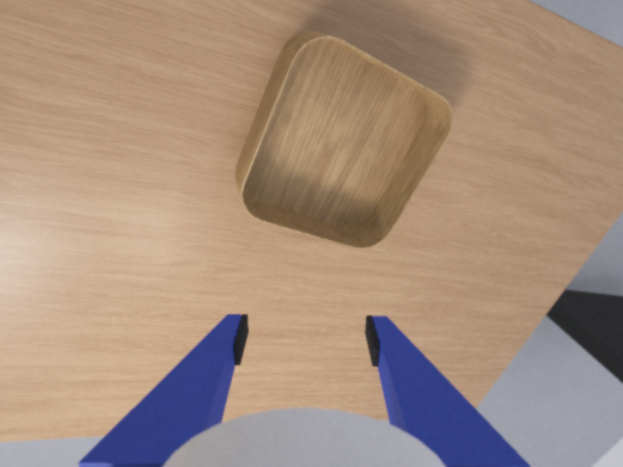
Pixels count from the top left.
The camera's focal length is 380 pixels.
Operator: how far is it the surface at (x=152, y=136) to the bin at (x=339, y=143)
Robot: about 20.5 centimetres
Operator: What's the camera depth reading for the bin at (x=339, y=143)?
Robot: about 45.5 centimetres
Operator: What distance is the surface at (x=521, y=313) from the camera at?
Robot: about 73.3 centimetres
Operator: Is the distance from the camera to the surface at (x=359, y=367) greater than the distance to the surface at (x=514, y=202)?
Robot: yes
Operator: Estimate, in the real 3D scene, the distance from the surface at (x=32, y=88) to the surface at (x=359, y=367).
Robot: about 60.5 centimetres
Operator: How far away does the surface at (x=32, y=88) sit from the point where this was shot?
Robot: about 35.2 centimetres
Operator: Let me know the depth of the surface at (x=141, y=166).
Robot: about 41.2 centimetres
Operator: How far into the scene is the surface at (x=575, y=294), counting from the camera?
Robot: about 228.2 centimetres
